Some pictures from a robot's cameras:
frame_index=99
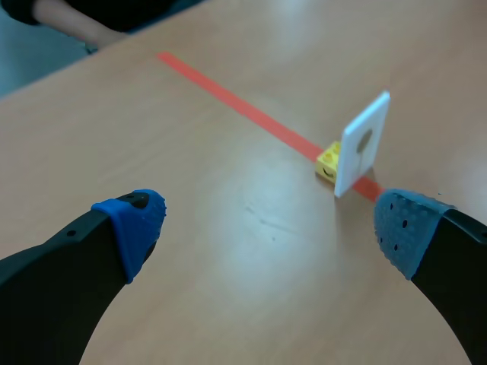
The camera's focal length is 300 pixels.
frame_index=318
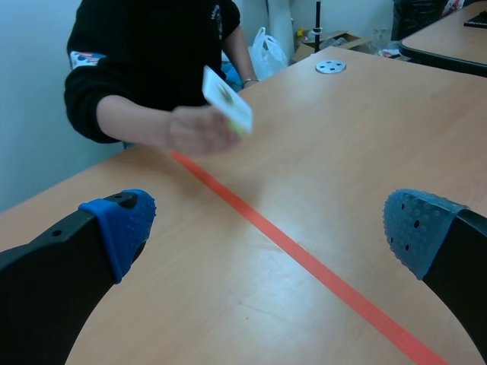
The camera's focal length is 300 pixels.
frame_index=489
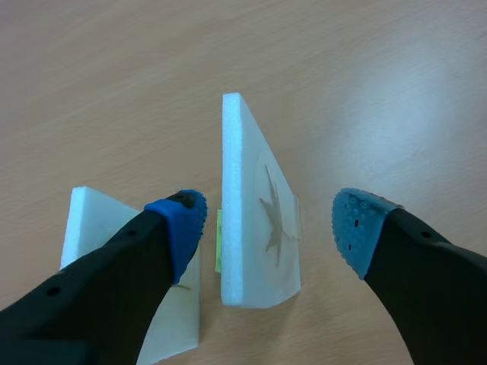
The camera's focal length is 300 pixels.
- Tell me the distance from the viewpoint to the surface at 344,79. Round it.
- Around 18 centimeters
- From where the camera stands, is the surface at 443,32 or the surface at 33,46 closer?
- The surface at 443,32
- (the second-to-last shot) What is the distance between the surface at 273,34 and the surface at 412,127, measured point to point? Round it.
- Around 214 centimeters
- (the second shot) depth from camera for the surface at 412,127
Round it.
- Around 53 centimeters
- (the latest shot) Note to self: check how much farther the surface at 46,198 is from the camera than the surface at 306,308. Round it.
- Around 6 centimeters
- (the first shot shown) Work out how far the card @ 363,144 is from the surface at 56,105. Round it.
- Around 40 centimeters
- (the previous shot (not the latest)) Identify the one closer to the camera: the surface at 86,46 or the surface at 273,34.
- The surface at 86,46
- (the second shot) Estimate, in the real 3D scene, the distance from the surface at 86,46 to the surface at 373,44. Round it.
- Around 234 centimeters
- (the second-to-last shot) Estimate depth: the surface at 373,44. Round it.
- Around 233 centimeters
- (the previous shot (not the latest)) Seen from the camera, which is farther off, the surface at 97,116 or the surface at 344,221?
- The surface at 97,116
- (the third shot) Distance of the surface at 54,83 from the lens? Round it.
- Around 24 centimeters
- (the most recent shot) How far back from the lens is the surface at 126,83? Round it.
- Around 22 centimeters
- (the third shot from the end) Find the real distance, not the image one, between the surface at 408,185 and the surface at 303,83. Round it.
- Around 19 centimeters
